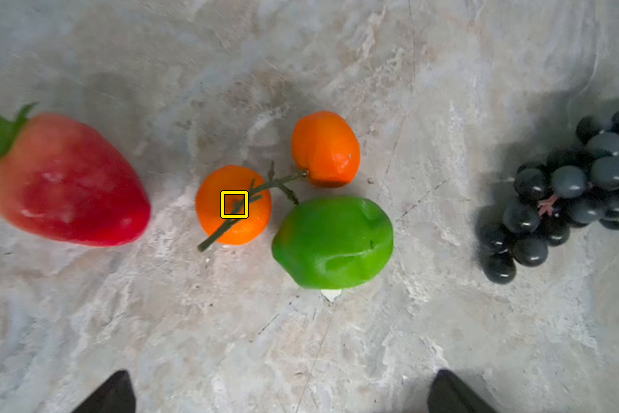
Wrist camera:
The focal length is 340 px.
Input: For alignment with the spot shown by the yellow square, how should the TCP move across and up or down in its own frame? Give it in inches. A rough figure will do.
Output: left by 1 inch, then up by 0 inches
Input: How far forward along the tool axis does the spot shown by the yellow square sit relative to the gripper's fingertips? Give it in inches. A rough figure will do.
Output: 4 inches
